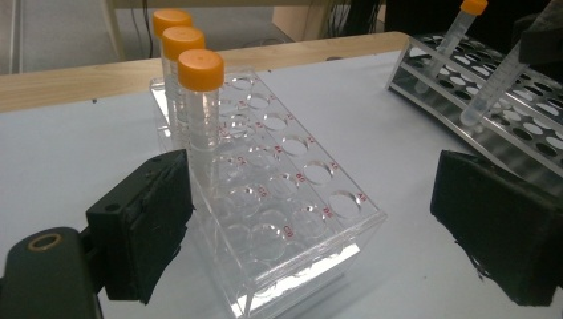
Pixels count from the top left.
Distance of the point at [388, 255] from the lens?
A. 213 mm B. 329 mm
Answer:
A
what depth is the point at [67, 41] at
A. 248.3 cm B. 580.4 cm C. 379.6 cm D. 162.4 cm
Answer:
D
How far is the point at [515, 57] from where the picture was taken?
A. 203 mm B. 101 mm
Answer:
A
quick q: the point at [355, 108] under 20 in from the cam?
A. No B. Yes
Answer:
B
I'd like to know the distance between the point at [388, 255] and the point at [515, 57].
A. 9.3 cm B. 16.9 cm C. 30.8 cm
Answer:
B
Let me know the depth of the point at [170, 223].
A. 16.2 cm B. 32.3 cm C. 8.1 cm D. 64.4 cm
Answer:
C
